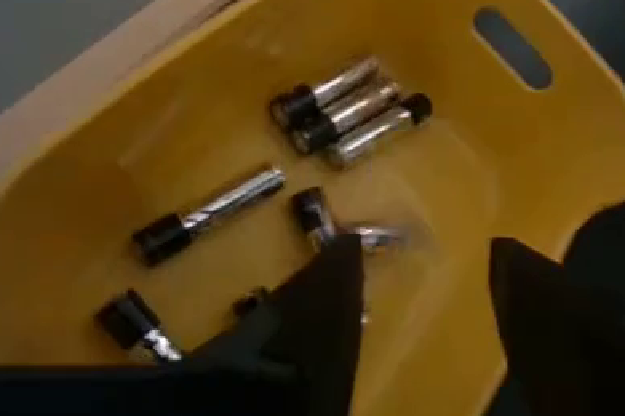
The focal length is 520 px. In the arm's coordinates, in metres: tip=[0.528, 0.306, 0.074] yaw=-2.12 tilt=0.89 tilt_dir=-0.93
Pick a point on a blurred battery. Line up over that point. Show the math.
Blurred battery: pixel (376, 240)
Spot straight below the gripper: (332, 308)
Error right in the image: about 0.013 m
Error up in the image: about 0.022 m
Image right, in the arm's axes = (cos(yaw), sin(yaw)) = (cos(-2.12), sin(-2.12)) = (-0.522, -0.853)
Image up, in the arm's axes = (-sin(yaw), cos(yaw)) = (0.853, -0.522)
Move = error right * image right + error up * image up = 0.013 * (-0.522, -0.853) + 0.022 * (0.853, -0.522) = (0.012, -0.023) m
Goal = tip + move = (0.528, 0.306) + (0.012, -0.023) = (0.540, 0.283) m
Distance to move = sqrt(0.012^2 + (-0.023)^2) = 0.026 m
Lined up already (within 0.02 m)? 0.026 >= 0.02, so no
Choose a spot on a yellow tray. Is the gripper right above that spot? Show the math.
Yellow tray: pixel (565, 84)
Spot straight below the gripper: (332, 308)
Error right in the image: about 0.054 m
Error up in the image: about 0.063 m
Image right, in the arm's axes = (cos(yaw), sin(yaw)) = (cos(-2.12), sin(-2.12)) = (-0.522, -0.853)
Image up, in the arm's axes = (-sin(yaw), cos(yaw)) = (0.853, -0.522)
Move = error right * image right + error up * image up = 0.054 * (-0.522, -0.853) + 0.063 * (0.853, -0.522) = (0.026, -0.079) m
Goal = tip + move = (0.528, 0.306) + (0.026, -0.079) = (0.554, 0.227) m
Distance to move = sqrt(0.026^2 + (-0.079)^2) = 0.083 m
Lined up (within 0.02 m)? 0.083 >= 0.02, so no
